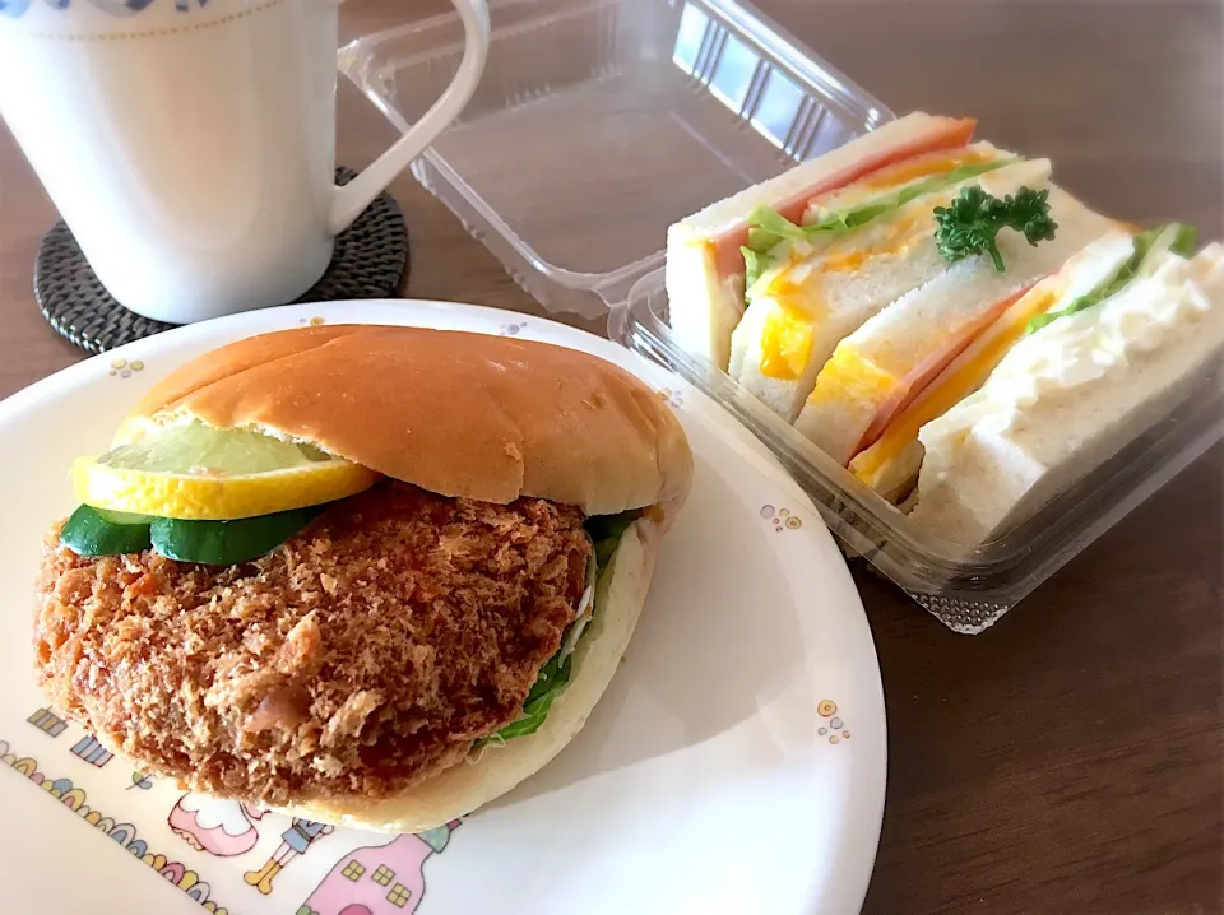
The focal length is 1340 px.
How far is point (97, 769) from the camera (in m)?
0.282
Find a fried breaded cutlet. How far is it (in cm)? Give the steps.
Location: (318, 645)
Opposite edges: (46, 687), (578, 599)
Size in pixels = √((578 - 46)² + (687 - 599)²) = 539 px
Actual size ≈ 10.2 cm
Distance = focal length · actual size / size in pixels = 1340 · 10.2 / 539 = 25.4 cm
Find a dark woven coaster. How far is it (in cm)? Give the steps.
Location: (119, 326)
Opposite edges: (40, 303), (407, 247)
Size in pixels = √((407 - 40)² + (303 - 247)²) = 371 px
Actual size ≈ 10.6 cm
Distance = focal length · actual size / size in pixels = 1340 · 10.6 / 371 = 38.3 cm
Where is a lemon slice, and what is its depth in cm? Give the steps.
Location: (213, 474)
Opposite edges: (73, 477), (376, 474)
Size in pixels = √((376 - 73)² + (477 - 474)²) = 303 px
Actual size ≈ 5.8 cm
Distance = focal length · actual size / size in pixels = 1340 · 5.8 / 303 = 25.7 cm
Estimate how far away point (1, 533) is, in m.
0.310
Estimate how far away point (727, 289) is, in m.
0.353
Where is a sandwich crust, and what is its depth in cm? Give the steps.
Location: (443, 412)
Opposite edges: (162, 381), (687, 447)
Size in pixels = √((687 - 162)² + (447 - 381)²) = 529 px
Actual size ≈ 11.0 cm
Distance = focal length · actual size / size in pixels = 1340 · 11.0 / 529 = 27.9 cm
